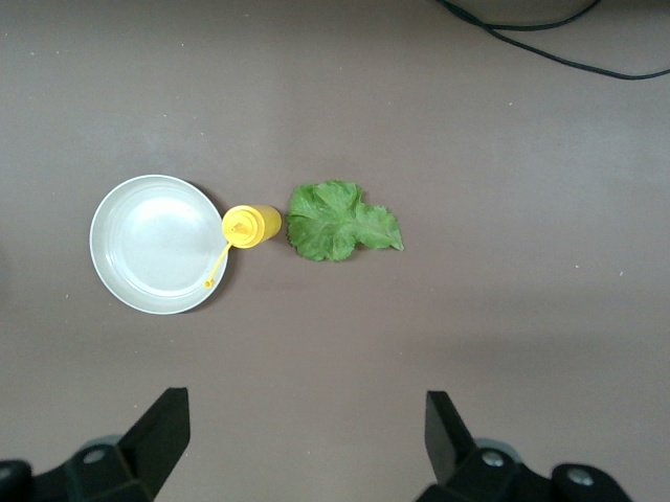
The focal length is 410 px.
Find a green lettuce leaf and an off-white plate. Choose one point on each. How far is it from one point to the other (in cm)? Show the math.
Green lettuce leaf: pixel (340, 221), depth ~ 55.7 cm
Off-white plate: pixel (157, 243), depth ~ 58.5 cm
Difference across the image ~ 26.7 cm
Depth difference = 58.5 - 55.7 = 2.8 cm
Total distance = sqrt(difference across the image**2 + depth difference**2) = sqrt(26.7**2 + 2.8**2) = 26.8 cm
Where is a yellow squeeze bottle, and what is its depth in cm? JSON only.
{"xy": [252, 225], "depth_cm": 43.1}
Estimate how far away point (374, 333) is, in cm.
59.4
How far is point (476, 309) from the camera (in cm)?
58.3
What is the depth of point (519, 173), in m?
0.560
